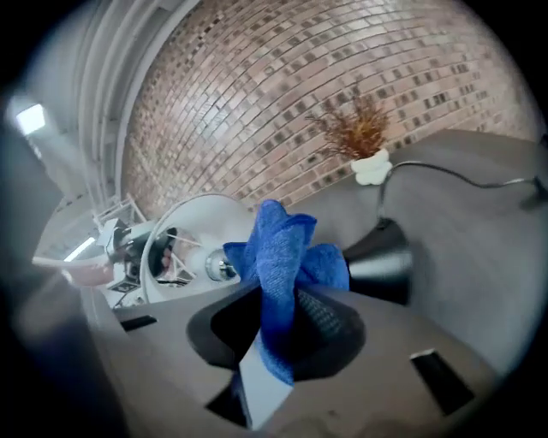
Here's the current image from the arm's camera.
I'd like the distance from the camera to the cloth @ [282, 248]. 0.103m
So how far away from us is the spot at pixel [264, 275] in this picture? 0.095m
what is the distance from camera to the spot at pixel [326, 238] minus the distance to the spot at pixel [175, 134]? -0.415m
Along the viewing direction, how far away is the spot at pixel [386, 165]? 0.269m
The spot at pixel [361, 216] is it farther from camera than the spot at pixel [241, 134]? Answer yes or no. No
